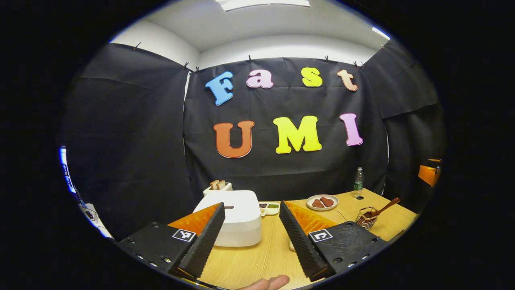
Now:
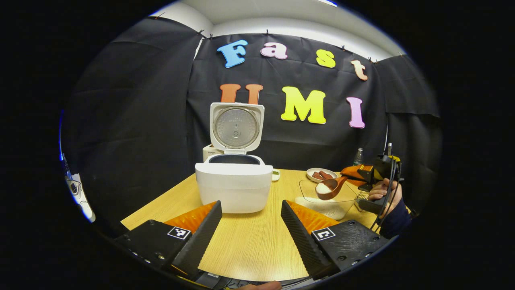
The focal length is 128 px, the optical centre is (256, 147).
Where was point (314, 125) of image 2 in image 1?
[310, 153]
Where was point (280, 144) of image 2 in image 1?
[279, 177]
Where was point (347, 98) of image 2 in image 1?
[340, 116]
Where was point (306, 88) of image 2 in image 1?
[297, 115]
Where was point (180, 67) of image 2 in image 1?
[173, 108]
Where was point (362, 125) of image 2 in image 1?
[360, 140]
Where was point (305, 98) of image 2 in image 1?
[297, 127]
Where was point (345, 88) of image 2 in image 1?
[336, 105]
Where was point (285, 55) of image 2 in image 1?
[270, 83]
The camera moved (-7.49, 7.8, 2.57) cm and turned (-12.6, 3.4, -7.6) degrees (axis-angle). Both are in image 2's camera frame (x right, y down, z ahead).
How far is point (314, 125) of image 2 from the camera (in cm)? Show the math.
Same point in image 1: (310, 153)
Lens distortion: too large to triangulate
Estimated depth ≈ 82.6 cm
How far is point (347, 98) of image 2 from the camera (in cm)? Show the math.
Same point in image 1: (340, 116)
Lens distortion: too large to triangulate
Estimated depth ≈ 73.6 cm
